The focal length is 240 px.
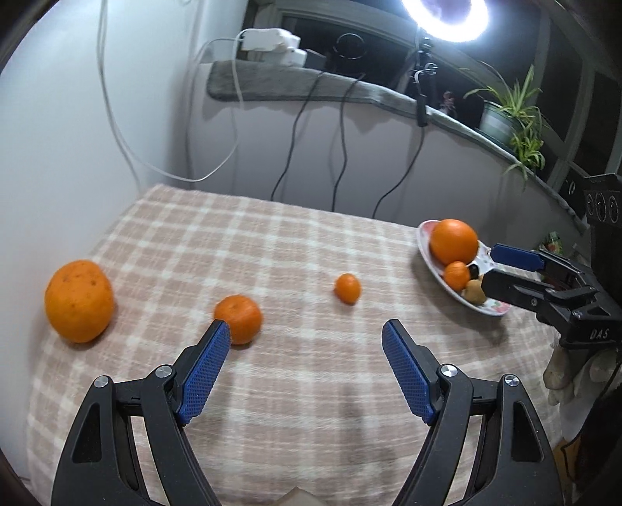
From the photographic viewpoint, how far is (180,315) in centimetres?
18.1

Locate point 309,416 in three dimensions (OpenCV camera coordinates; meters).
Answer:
(0.002, 0.113, 0.144)

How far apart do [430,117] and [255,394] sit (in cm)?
51.8

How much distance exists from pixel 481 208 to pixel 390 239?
0.43m

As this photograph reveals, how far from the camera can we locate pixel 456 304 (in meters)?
0.26

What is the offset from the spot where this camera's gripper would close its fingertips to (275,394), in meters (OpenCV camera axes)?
(-0.022, 0.064, 0.022)

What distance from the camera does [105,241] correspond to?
0.21 metres

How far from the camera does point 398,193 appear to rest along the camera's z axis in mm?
513

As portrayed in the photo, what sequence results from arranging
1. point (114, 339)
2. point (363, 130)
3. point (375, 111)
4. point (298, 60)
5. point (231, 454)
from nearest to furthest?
point (231, 454)
point (114, 339)
point (298, 60)
point (375, 111)
point (363, 130)

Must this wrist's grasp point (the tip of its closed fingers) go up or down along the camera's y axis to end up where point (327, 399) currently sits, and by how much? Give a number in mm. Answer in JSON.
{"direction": "down", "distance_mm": 71}

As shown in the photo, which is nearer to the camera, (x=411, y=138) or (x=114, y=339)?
(x=114, y=339)

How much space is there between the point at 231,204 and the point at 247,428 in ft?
0.88

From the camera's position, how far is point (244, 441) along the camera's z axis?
12.1cm

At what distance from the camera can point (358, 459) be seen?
0.12 meters

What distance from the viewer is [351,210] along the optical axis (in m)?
0.55

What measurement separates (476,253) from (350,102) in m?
0.34

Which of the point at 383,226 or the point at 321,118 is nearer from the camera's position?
the point at 383,226

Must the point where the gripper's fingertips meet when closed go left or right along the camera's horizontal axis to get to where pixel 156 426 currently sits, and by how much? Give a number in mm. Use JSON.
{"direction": "left", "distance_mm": 43}

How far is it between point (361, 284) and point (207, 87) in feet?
1.40

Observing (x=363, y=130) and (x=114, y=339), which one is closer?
(x=114, y=339)

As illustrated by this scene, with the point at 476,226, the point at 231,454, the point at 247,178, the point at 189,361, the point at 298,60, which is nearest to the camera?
the point at 189,361

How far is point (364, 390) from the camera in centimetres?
16.5

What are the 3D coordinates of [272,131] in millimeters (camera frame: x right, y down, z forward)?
(-66, -249, 419)

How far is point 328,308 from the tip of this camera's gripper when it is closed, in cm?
9.4

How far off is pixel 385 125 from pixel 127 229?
0.47 metres

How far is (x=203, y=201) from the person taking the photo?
0.30 m

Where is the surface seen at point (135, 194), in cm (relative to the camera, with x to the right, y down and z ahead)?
(-25.9, -9.7, 28.5)
